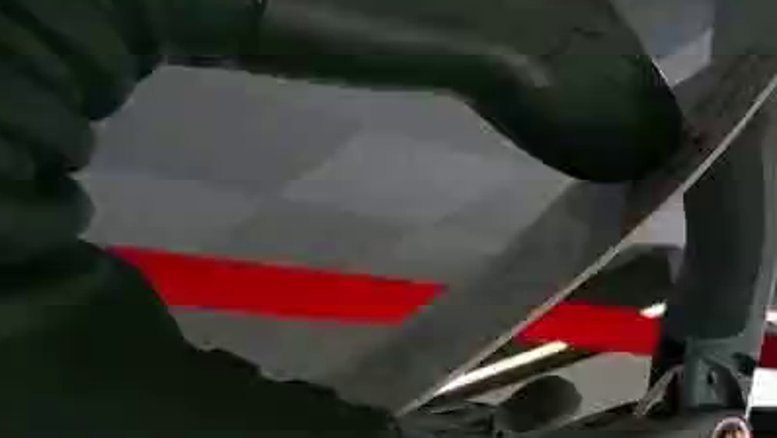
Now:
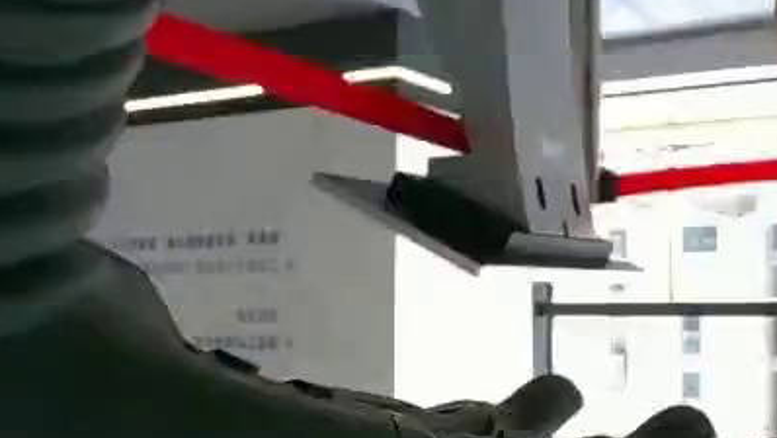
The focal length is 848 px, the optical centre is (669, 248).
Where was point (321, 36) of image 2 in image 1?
[599, 284]
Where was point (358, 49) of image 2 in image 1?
[634, 289]
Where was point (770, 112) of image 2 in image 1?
out of view
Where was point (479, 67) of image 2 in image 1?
out of view
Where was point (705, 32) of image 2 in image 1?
out of view
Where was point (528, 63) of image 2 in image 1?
out of view
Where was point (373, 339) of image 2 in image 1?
out of view
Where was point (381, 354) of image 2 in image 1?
out of view
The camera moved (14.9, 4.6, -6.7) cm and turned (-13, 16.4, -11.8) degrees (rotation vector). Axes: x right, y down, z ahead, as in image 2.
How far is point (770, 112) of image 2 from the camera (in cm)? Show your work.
Match in image 1: out of view, so can't triangulate
Depth ≈ 343.5 cm
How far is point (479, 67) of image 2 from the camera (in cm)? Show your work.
Match in image 1: out of view, so can't triangulate
Depth ≈ 118.9 cm
